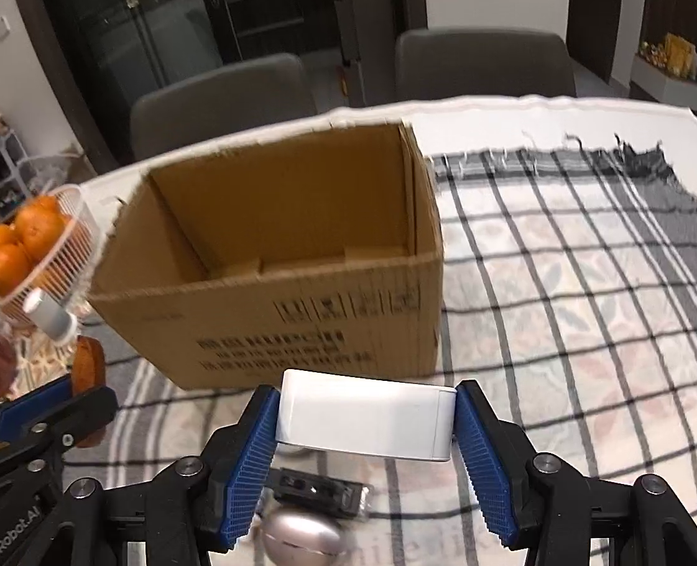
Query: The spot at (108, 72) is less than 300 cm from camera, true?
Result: Yes.
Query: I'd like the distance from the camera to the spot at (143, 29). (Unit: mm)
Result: 1137
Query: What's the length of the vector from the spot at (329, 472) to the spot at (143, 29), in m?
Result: 1.678
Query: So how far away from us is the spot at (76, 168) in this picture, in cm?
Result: 137.5
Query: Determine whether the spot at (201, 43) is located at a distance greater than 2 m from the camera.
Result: No.
